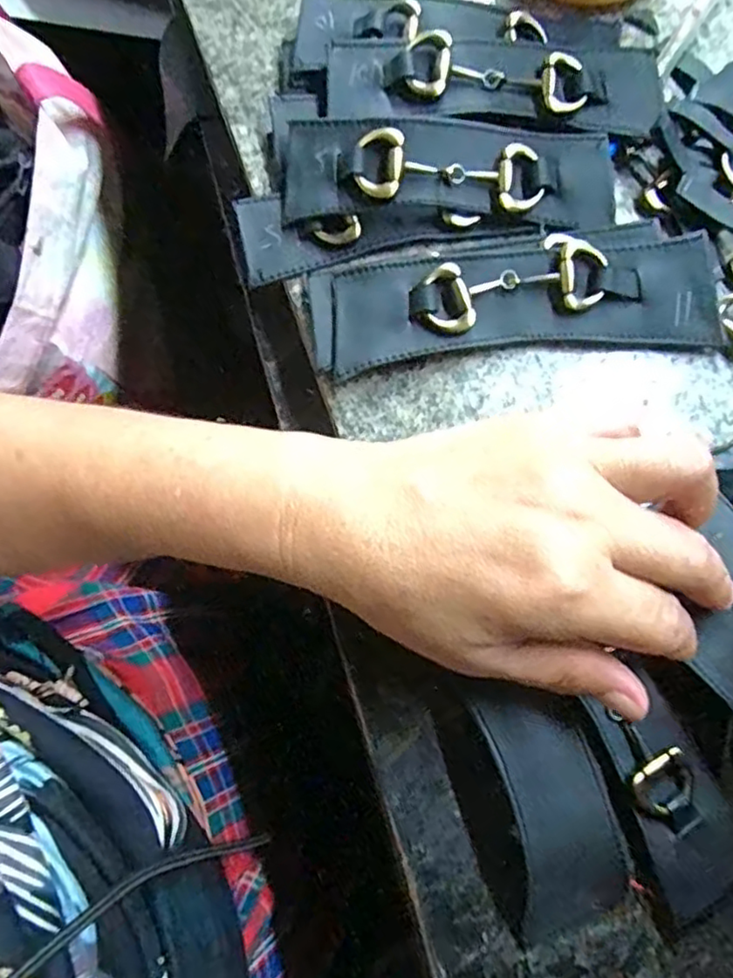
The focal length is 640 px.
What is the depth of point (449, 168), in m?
0.246
